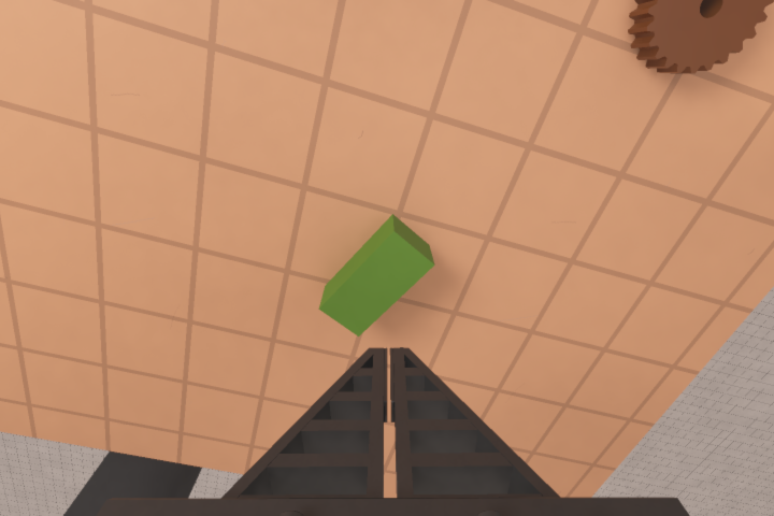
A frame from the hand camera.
Measured at the fingertips, my distance to the gear at pixel [691, 33] is 17.7 centimetres.
Measured along the approach axis, the fingertips are short of the block at pixel [376, 276] by 7.3 centimetres.
To line the gripper up with the spot at [75, 390] in its own frame, it must move 11.2 centimetres down.
Along where the gripper points, the separation between its tips and the spot at [556, 349] is 9.9 centimetres.
